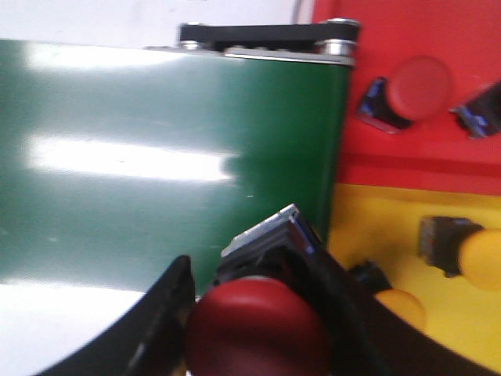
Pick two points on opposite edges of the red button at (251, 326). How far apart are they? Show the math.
Real size ≈ 3.2 cm
Opposite edges: (188, 326), (324, 326)
Size in the image = 324 − 188 = 136 px
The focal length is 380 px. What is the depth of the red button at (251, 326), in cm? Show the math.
Depth = focal length × real size ÷ size in the image = 380 × 3.2 ÷ 136 = 8.9 cm
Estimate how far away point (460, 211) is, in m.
0.299
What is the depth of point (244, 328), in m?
0.085
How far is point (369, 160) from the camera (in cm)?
29.6
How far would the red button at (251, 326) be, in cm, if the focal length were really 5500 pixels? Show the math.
Depth = focal length × real size ÷ size in the image = 5500 × 3.2 ÷ 136 = 129.4 cm
